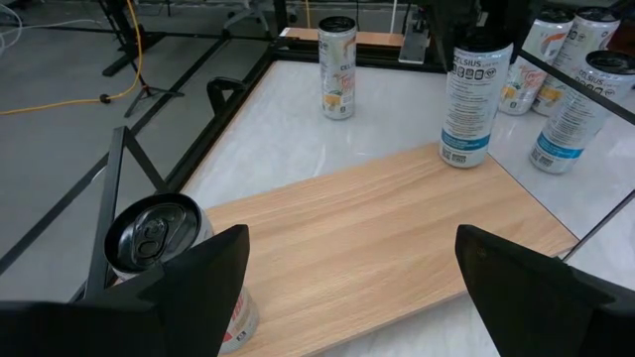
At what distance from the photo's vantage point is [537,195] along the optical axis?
43.8cm

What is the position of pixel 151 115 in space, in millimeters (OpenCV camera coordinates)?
(-1127, -445, 2129)

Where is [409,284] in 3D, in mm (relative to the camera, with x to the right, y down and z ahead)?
(87, 100, 316)

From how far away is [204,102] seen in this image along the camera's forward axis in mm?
2214

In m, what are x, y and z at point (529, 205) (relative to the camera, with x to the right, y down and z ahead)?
(0.242, 0.027, 0.369)

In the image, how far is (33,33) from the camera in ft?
10.693

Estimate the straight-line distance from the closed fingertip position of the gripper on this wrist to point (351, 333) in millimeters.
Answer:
217

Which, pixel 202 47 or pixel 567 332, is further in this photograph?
pixel 202 47

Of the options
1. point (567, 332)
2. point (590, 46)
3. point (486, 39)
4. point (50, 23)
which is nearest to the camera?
point (567, 332)

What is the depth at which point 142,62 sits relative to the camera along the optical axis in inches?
105.82

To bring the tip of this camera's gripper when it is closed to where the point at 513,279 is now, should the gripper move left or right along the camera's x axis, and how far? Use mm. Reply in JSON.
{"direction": "right", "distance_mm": 37}

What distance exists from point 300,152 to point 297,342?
30.5 cm

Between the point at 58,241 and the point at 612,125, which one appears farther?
the point at 58,241

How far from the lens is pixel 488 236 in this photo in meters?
0.093

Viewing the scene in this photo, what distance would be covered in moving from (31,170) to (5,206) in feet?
0.899

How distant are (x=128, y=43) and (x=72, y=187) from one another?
153.3 centimetres

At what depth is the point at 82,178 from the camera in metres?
1.772

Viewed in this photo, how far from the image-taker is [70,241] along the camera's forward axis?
1.484m

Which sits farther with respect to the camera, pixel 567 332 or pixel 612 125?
pixel 612 125

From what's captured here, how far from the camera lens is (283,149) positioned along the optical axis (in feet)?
1.741

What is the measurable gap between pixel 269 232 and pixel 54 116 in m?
2.624

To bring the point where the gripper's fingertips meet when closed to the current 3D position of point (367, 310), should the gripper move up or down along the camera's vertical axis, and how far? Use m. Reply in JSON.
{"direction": "down", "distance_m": 0.102}

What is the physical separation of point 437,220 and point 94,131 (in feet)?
7.755

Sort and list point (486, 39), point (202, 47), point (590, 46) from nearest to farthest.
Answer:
1. point (486, 39)
2. point (590, 46)
3. point (202, 47)

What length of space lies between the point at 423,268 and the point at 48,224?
188.3 centimetres

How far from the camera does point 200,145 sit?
1.726 ft

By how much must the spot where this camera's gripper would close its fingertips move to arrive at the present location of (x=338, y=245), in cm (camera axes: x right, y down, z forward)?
(1.0, 5.0, 24.1)
